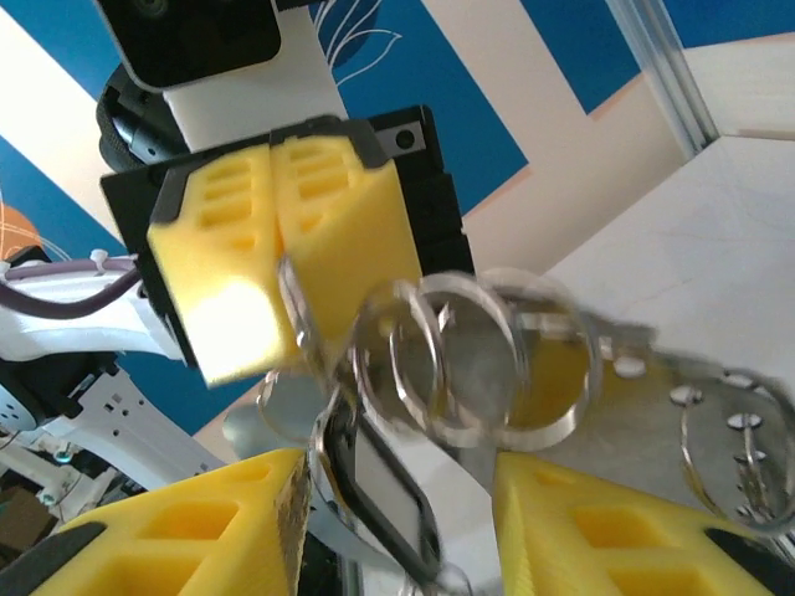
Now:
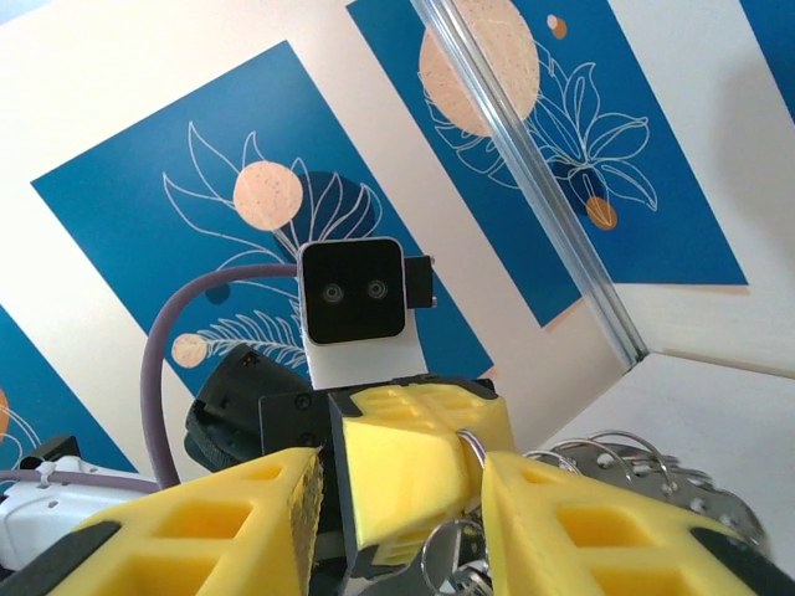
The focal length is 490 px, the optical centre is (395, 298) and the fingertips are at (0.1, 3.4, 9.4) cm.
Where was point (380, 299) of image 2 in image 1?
[231, 2]
